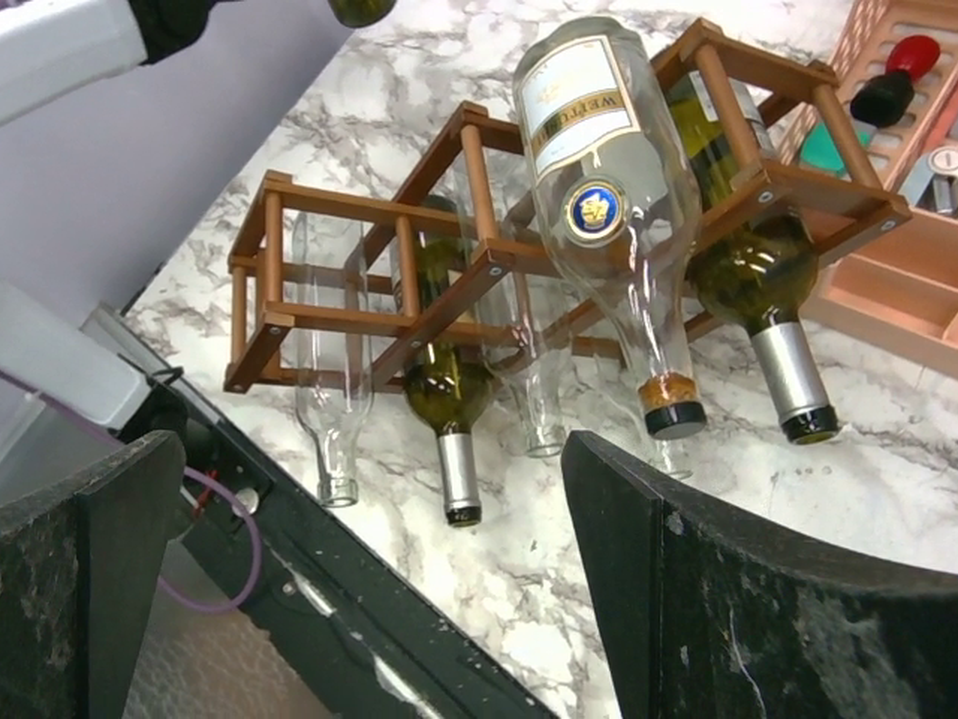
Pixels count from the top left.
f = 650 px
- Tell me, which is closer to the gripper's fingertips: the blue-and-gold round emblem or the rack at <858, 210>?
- the blue-and-gold round emblem
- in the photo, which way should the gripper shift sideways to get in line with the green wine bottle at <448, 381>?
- right
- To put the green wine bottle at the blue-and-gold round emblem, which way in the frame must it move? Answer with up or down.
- up
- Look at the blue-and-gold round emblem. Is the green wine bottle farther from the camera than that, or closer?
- farther
